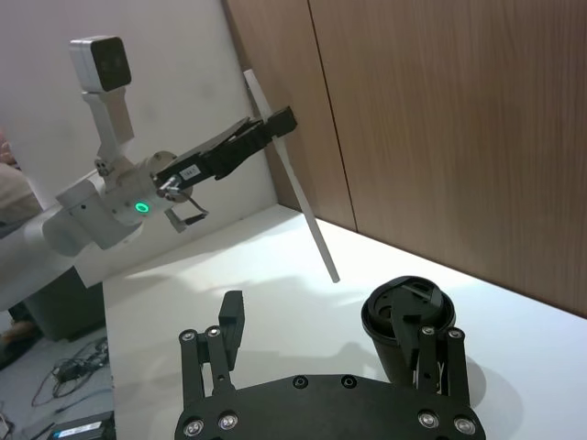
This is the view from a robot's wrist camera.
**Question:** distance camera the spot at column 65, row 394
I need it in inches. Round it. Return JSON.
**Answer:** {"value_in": 62}

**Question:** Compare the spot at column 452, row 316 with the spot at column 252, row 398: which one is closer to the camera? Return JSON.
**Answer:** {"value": "spot at column 252, row 398"}

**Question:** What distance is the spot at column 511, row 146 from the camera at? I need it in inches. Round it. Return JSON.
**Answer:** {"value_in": 16}

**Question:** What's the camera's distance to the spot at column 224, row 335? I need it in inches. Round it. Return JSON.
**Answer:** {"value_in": 6}

